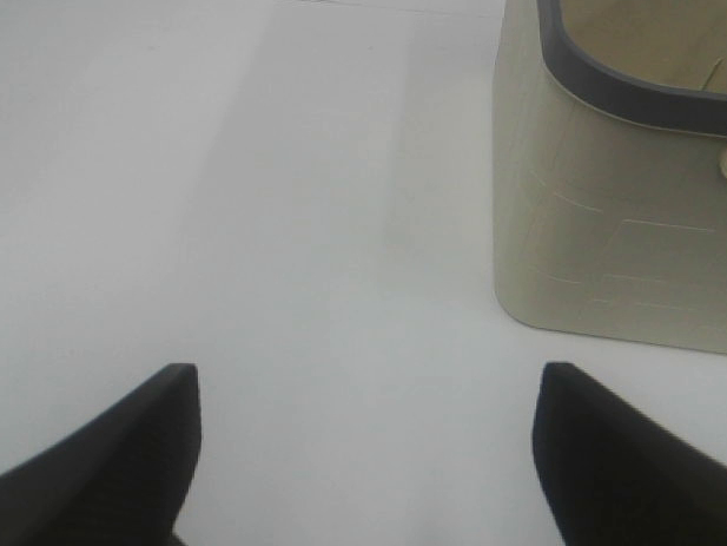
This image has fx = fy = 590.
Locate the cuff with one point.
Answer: I don't see any cuff in this image.
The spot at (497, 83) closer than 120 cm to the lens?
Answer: yes
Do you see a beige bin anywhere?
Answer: yes
